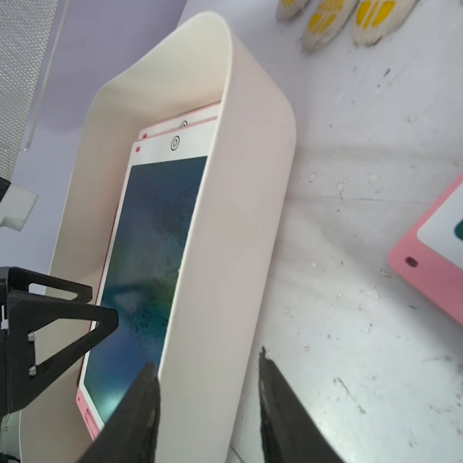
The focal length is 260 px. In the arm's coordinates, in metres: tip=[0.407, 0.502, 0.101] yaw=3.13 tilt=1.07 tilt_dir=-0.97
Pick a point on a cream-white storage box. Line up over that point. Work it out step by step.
Cream-white storage box: at (224, 249)
Where the gripper would land: (307, 360)
Gap right in the image ≈ -0.008 m
Gap up in the image ≈ 0.049 m
Image right, in the arm's axes = (cos(yaw), sin(yaw)) = (cos(3.13), sin(3.13)) = (-1.000, 0.012)
Image up, in the arm's axes = (-sin(yaw), cos(yaw)) = (-0.012, -1.000)
Move = gap right * image right + gap up * image up = -0.008 * (-1.000, 0.012) + 0.049 * (-0.012, -1.000) = (0.007, -0.049) m
Target = tip + move = (0.407, 0.502) + (0.007, -0.049) = (0.414, 0.453) m
Distance to move = sqrt(0.007^2 + (-0.049)^2) = 0.049 m
Lined up to begin with (within 0.02 m)? 0.049 >= 0.02, so no
